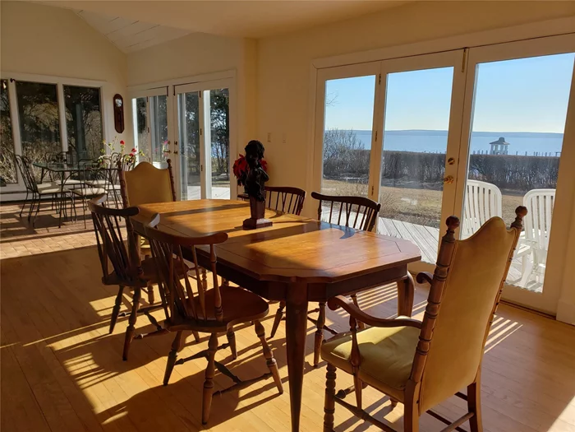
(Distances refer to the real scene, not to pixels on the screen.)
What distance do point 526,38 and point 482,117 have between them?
60 centimetres

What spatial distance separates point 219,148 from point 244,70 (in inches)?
47.0

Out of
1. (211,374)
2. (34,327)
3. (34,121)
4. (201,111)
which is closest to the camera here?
(211,374)

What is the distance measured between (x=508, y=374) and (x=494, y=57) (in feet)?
7.38

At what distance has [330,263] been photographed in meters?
1.68

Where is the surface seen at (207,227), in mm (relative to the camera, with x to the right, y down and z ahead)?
(-445, 64, 2287)

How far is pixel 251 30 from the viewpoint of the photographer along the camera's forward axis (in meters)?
4.67

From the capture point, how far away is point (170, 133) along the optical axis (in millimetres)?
6672

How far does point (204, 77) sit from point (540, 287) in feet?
15.6

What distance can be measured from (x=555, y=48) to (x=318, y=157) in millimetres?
2398

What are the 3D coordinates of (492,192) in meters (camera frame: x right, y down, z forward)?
(1.62, -0.19, 3.26)

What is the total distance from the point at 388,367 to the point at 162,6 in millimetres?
3695

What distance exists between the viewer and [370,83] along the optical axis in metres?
3.99

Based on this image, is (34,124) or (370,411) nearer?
(370,411)

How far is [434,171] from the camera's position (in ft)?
11.9

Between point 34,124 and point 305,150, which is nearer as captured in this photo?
point 305,150

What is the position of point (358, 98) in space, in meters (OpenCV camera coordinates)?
(0.71, -1.18, 4.14)

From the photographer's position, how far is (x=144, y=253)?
280 centimetres

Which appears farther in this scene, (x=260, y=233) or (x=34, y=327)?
(x=34, y=327)

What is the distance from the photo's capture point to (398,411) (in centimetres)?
195

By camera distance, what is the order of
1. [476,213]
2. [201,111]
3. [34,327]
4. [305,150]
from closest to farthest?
[34,327] < [476,213] < [305,150] < [201,111]

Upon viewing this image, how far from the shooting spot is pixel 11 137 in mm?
7113

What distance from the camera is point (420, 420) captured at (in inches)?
74.4
